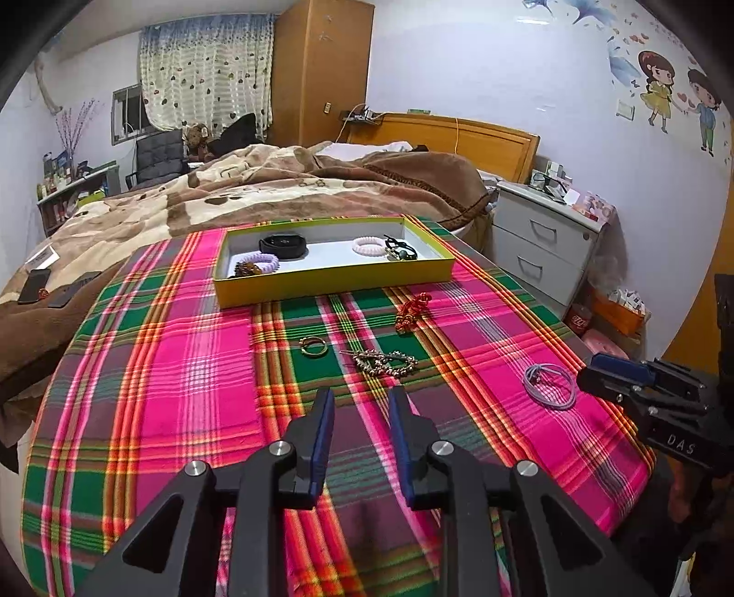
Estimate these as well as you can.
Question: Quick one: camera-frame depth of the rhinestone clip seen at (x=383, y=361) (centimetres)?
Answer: 23.1 centimetres

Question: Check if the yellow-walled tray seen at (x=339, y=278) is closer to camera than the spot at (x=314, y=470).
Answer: No

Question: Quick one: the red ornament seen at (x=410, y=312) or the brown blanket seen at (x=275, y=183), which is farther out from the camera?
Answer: The brown blanket

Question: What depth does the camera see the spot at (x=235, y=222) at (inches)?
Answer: 25.4 inches

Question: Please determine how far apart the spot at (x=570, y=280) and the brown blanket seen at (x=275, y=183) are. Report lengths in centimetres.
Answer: 115.3 centimetres

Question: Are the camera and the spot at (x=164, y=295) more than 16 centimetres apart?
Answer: Yes

